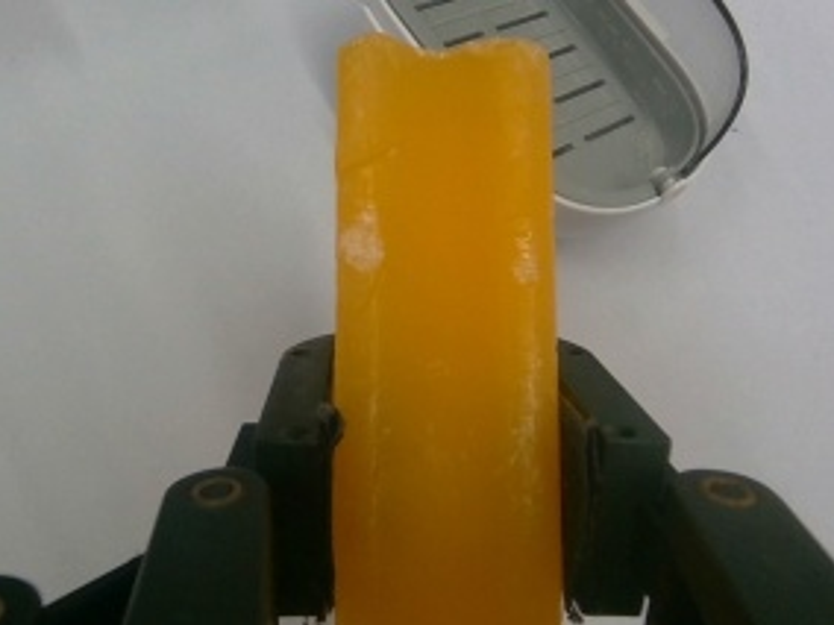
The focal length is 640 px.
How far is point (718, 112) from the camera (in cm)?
19.2
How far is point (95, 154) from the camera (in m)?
0.234
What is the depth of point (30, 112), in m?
0.237
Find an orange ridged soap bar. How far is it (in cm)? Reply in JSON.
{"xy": [444, 503], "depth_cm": 8.1}
